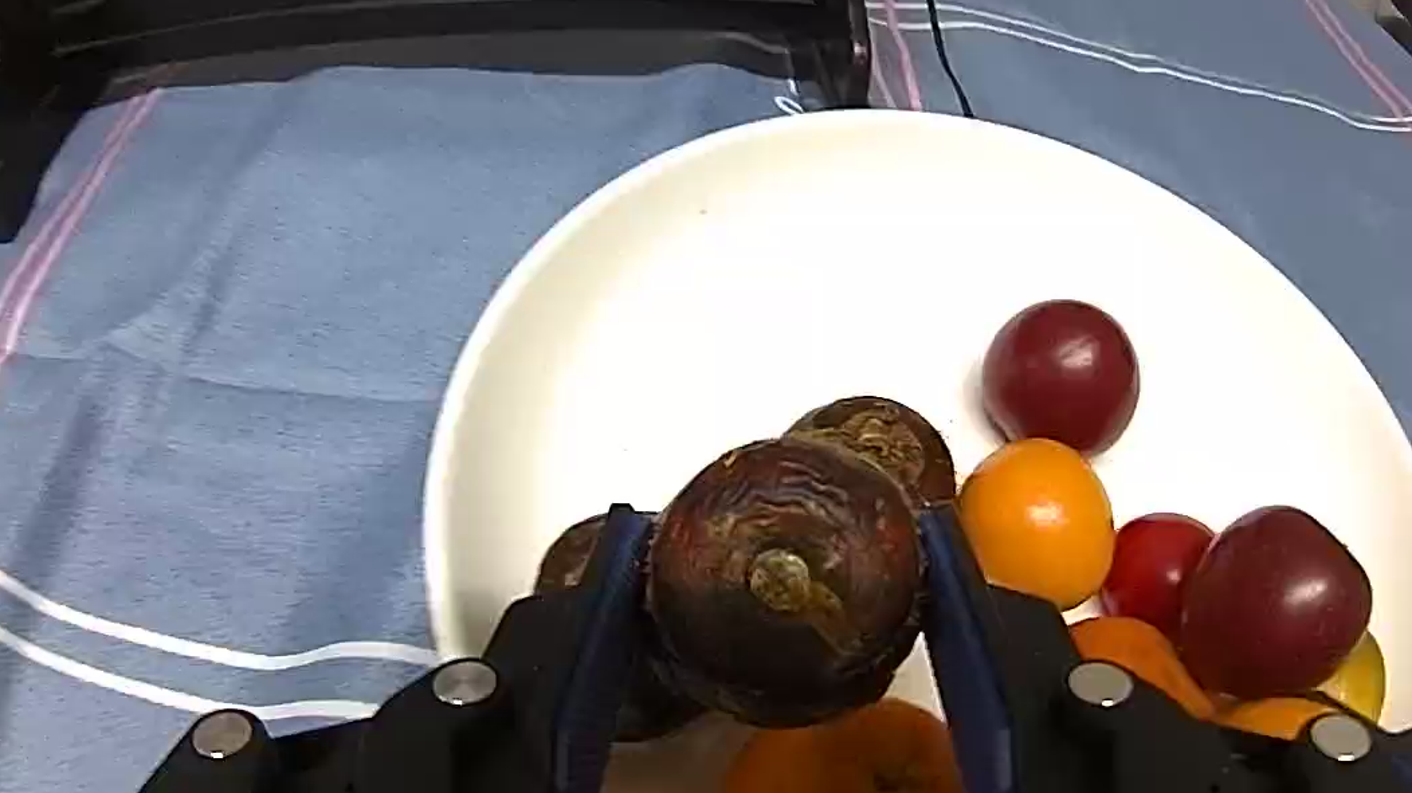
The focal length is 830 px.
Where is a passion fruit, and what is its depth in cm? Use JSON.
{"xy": [787, 565], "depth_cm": 10.2}
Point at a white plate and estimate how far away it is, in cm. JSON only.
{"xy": [757, 274], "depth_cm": 22.8}
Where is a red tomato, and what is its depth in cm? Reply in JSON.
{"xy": [1160, 546], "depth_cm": 16.3}
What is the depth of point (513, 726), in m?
0.074
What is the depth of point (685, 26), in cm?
28.8
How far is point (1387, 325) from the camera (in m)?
0.274
